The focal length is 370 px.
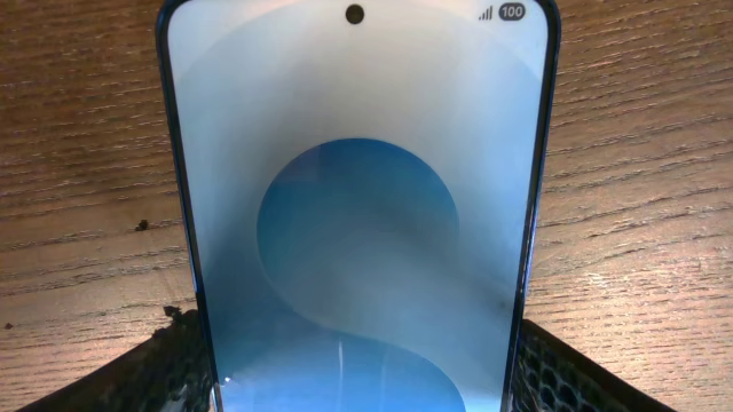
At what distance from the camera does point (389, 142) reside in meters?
0.076

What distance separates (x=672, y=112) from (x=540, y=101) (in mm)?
37

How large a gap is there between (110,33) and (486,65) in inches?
3.13

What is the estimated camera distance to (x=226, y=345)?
0.088 meters

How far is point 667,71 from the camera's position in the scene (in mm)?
80

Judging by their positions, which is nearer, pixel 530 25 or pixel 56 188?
pixel 530 25

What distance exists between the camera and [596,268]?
0.093 metres

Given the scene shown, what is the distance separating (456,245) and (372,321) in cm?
2.6

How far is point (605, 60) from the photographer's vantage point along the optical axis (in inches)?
3.14

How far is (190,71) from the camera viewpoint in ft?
0.232

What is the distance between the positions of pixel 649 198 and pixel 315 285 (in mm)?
82

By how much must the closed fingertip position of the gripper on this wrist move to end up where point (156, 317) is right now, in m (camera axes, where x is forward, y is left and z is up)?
(0.004, 0.056, 0.004)

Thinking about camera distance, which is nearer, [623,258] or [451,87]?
[451,87]

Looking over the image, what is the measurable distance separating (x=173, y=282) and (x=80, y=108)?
0.047 m

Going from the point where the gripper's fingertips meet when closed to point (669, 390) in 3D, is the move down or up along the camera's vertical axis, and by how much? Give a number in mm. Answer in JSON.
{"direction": "down", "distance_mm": 18}

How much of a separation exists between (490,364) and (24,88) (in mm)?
126

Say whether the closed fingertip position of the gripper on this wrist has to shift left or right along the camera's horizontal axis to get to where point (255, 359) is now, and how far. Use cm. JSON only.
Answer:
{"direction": "left", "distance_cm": 2.6}

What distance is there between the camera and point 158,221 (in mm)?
92

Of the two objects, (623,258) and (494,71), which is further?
(623,258)

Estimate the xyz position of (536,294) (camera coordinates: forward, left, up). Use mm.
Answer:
(96, -44, -23)

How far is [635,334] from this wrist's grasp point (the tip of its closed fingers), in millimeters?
73

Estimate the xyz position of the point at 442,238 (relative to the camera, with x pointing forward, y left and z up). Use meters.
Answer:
(0.081, -0.016, -0.007)

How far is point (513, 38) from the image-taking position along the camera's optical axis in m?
0.069

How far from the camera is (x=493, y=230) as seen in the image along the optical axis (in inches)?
3.16

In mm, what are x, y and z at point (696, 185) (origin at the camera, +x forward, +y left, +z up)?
(87, -78, 5)
